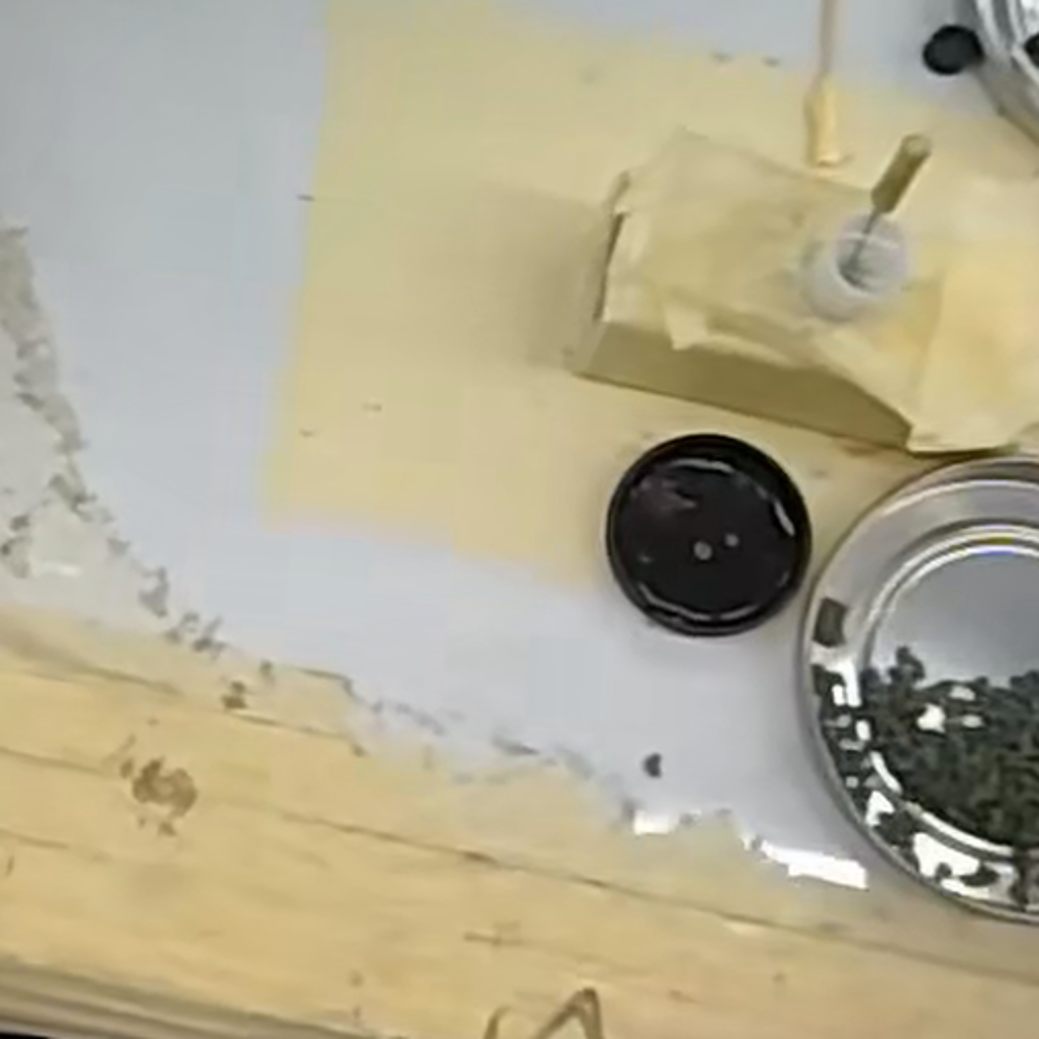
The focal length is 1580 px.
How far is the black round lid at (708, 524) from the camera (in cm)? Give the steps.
Edge pixels: (603, 536), (812, 537)
True size ≈ 3.8 cm
Size in pixels = sqrt((812 - 603)^2 + (537 - 536)^2) = 209 px
Distance from the camera = focal length * true size / size in pixels = 1580 * 3.8 / 209 = 28.7 cm
